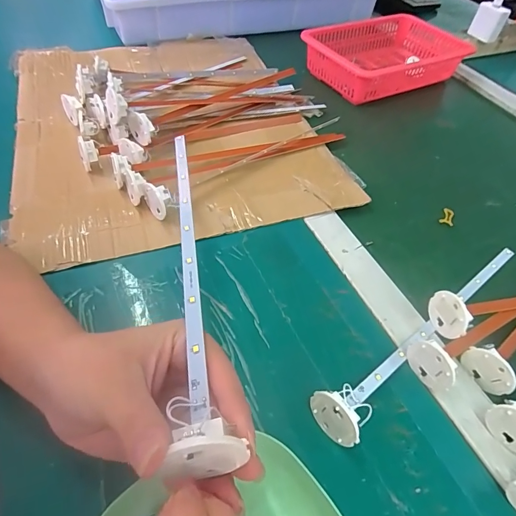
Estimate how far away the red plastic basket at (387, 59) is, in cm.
64.4
